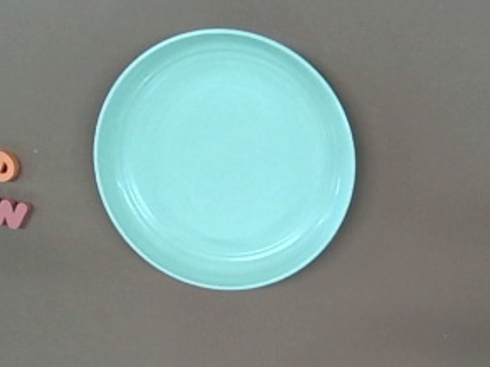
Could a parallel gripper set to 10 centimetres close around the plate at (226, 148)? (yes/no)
no
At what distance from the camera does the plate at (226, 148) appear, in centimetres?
50.9 centimetres
